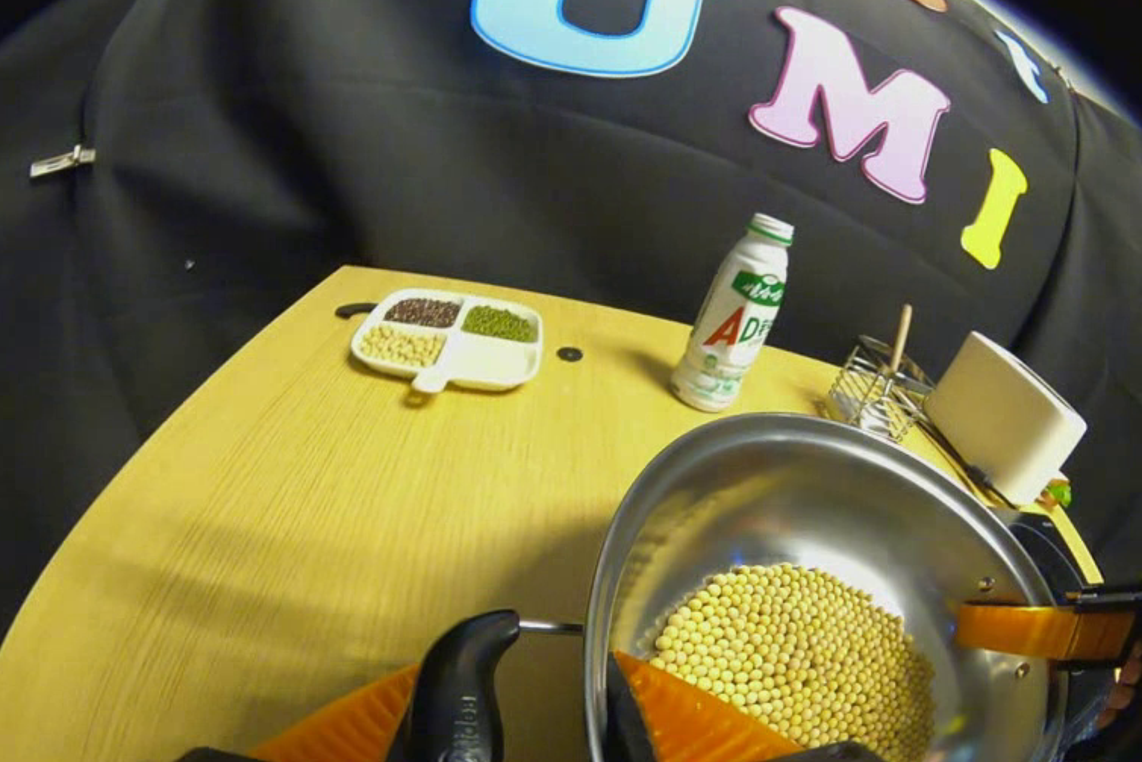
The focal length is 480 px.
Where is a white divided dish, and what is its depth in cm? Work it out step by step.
Location: (480, 361)
Edge pixels: (352, 336), (541, 348)
Apparent span = sqrt((541 - 352)**2 + (348 - 336)**2) = 189 px
Actual span ~ 16.5 cm
Depth = focal length * actual span / apparent span = 480 * 16.5 / 189 = 41.9 cm
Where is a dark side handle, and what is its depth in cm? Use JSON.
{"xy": [453, 721], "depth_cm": 9.3}
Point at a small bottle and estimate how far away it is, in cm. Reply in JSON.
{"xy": [748, 285], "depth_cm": 34.8}
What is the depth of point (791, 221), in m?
0.577
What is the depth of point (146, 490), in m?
0.228
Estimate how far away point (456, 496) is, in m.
0.287
